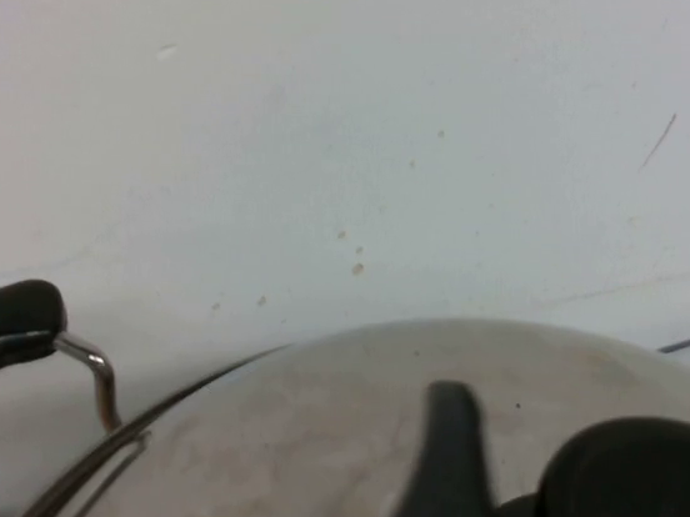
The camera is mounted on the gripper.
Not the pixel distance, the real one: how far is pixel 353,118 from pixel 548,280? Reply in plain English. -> It's about 150 mm.
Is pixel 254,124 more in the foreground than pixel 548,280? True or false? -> true
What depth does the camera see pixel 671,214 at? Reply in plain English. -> Its depth is about 381 mm.
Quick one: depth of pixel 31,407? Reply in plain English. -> 298 mm from the camera.
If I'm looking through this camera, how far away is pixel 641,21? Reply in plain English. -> 304 mm.
